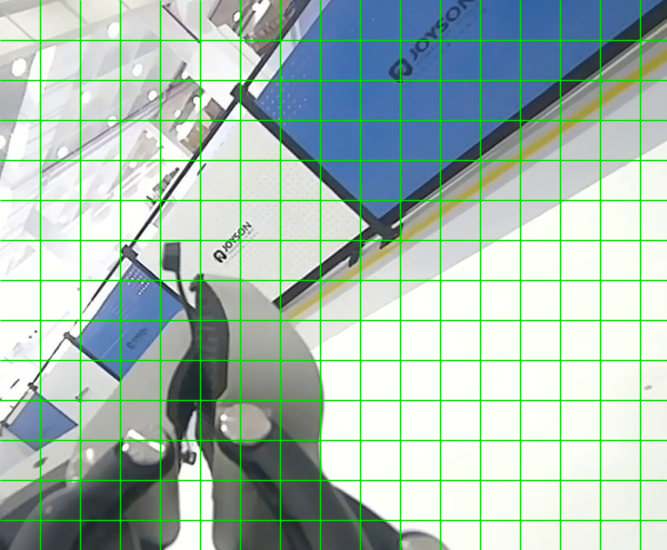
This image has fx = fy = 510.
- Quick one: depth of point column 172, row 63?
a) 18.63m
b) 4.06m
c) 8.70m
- c
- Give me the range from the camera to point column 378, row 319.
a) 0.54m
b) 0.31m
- a
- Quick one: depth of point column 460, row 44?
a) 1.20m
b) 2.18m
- b
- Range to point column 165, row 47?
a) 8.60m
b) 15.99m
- a
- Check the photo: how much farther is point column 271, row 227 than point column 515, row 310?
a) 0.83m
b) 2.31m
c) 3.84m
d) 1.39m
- b
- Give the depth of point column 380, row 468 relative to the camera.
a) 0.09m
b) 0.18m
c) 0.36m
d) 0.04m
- c
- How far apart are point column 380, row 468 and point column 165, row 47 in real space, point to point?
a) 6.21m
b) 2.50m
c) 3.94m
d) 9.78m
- d
